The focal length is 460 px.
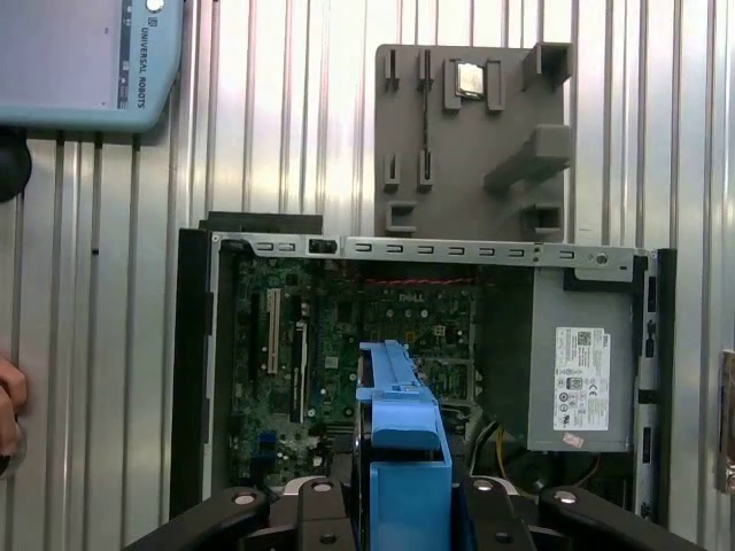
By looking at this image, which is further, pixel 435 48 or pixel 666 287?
pixel 435 48

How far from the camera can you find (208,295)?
0.32 meters

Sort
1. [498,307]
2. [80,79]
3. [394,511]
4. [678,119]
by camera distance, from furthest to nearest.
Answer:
[678,119], [80,79], [498,307], [394,511]

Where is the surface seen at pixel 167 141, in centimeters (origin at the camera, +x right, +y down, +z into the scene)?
(-21.4, -15.2, 48.8)

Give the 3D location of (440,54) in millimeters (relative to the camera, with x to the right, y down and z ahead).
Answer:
(81, -246, 489)

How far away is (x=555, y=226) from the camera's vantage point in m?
0.46

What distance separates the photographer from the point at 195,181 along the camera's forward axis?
489 mm

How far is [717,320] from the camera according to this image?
0.51m

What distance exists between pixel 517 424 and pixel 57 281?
0.48 m

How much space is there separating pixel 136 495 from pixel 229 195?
33.7 cm

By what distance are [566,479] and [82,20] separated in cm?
68.8

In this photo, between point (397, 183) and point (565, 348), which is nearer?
point (565, 348)

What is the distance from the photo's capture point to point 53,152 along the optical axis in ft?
1.58

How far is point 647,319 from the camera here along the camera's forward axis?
1.098 feet

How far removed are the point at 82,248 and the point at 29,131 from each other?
0.452 feet

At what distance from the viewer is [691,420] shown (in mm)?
508

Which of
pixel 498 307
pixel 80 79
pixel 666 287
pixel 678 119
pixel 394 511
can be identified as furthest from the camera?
pixel 678 119

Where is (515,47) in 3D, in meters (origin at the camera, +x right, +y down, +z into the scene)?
(0.165, -0.259, 0.498)

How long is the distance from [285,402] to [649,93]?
530 millimetres

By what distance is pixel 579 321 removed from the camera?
343mm

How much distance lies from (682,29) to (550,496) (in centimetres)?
61.4

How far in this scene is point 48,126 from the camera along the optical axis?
0.46 metres
